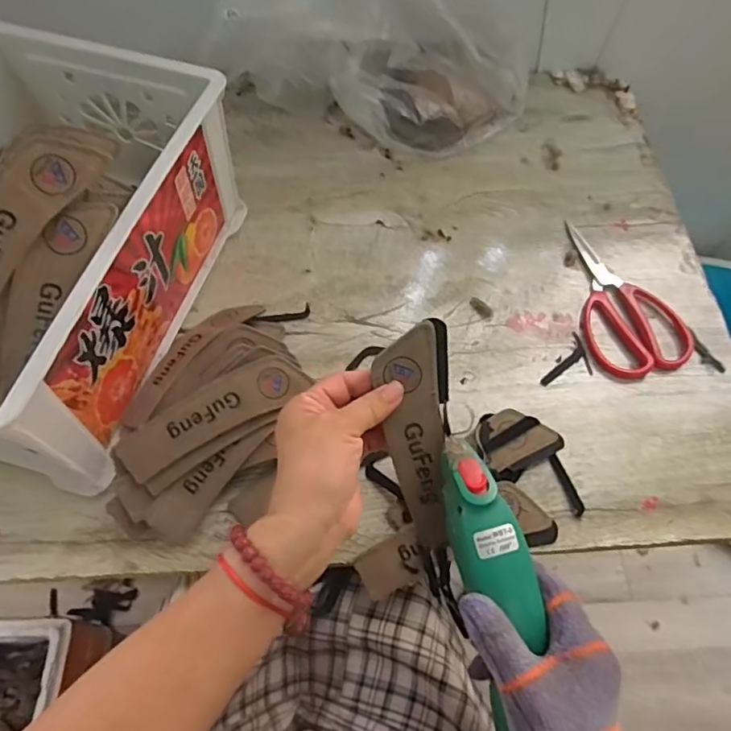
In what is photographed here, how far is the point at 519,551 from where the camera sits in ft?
1.088

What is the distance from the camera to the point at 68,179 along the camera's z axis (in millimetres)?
363

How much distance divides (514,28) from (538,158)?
0.151m

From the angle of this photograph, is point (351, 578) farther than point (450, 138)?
No

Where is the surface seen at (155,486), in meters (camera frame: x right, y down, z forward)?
(-0.160, 0.092, 0.422)

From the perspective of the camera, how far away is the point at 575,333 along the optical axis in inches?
21.56

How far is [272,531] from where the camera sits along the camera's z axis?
30.6cm

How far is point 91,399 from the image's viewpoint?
415 mm

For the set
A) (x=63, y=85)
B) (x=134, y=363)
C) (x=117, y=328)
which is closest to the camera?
(x=117, y=328)

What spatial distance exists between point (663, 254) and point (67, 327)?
0.579 metres

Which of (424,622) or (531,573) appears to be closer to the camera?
(531,573)

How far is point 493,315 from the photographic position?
55.6cm

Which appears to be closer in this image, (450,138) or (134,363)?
(134,363)

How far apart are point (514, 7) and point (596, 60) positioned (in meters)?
0.130

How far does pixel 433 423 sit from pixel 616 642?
2.520ft

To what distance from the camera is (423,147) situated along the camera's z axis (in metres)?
0.648

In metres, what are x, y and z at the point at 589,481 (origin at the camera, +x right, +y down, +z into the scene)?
(0.193, 0.100, 0.478)

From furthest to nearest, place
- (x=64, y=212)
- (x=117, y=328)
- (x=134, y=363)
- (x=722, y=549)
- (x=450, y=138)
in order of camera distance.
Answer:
1. (x=722, y=549)
2. (x=450, y=138)
3. (x=134, y=363)
4. (x=117, y=328)
5. (x=64, y=212)

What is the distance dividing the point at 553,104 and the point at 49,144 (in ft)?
1.984

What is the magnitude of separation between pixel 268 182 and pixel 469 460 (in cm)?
42.6

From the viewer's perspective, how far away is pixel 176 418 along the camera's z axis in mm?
424

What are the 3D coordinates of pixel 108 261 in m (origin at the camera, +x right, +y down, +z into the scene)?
(-0.173, -0.070, 0.373)

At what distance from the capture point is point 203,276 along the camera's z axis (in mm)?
557
